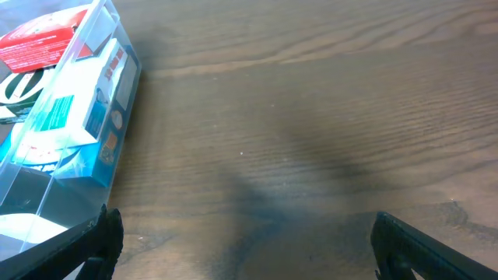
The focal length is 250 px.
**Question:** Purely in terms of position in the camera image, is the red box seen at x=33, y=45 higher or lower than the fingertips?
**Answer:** higher

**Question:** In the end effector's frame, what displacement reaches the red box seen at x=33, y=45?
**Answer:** left 0.195 meters, up 0.054 meters, forward 0.169 meters

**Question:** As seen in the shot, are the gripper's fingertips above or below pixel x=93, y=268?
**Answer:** above

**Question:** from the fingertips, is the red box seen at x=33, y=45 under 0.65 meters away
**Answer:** yes

